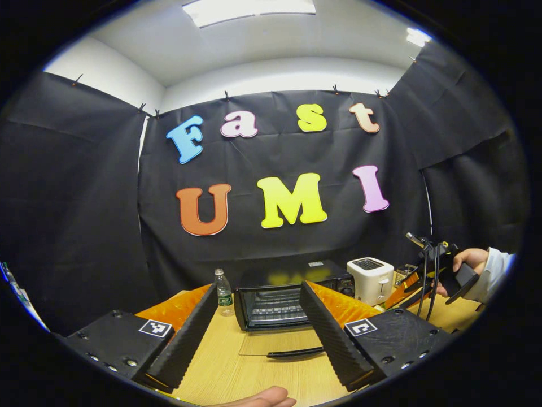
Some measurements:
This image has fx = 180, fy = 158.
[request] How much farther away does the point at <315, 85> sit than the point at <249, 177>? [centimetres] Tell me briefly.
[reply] Just about 15.7 centimeters.
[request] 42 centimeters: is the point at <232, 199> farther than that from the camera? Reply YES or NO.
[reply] YES
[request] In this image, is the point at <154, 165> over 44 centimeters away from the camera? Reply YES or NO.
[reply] YES
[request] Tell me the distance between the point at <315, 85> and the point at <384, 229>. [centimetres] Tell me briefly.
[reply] 130.5 centimeters or so.
